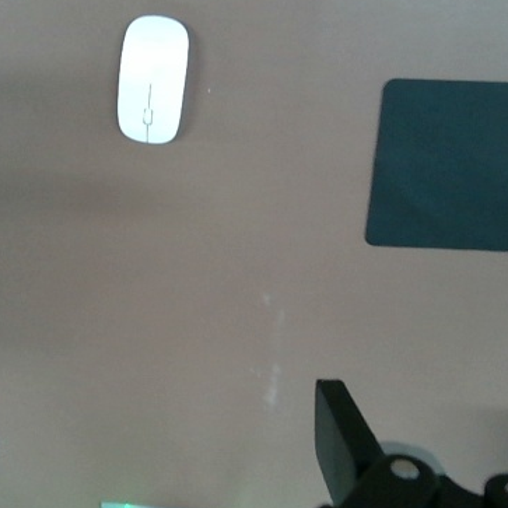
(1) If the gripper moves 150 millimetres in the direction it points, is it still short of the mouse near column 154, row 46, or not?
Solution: yes
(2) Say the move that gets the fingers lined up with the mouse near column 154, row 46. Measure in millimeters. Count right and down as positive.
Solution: -23, -156
